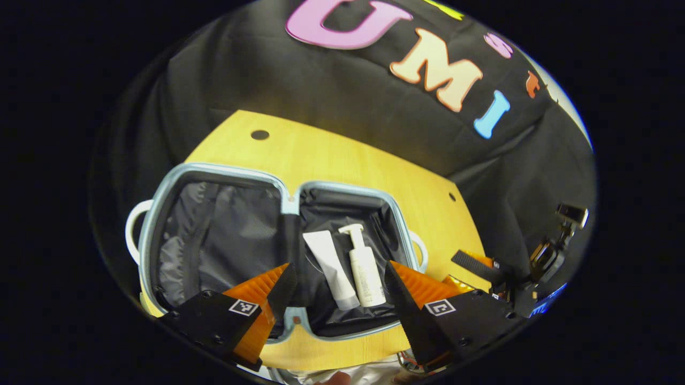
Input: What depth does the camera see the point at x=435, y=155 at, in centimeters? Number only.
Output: 66.9
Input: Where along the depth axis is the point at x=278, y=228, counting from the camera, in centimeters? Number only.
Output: 24.2
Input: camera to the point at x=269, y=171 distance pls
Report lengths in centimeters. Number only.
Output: 37.5
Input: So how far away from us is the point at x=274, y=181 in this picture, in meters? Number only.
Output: 0.282
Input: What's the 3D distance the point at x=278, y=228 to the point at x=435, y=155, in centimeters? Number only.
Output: 72.3
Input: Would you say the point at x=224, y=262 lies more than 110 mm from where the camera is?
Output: yes
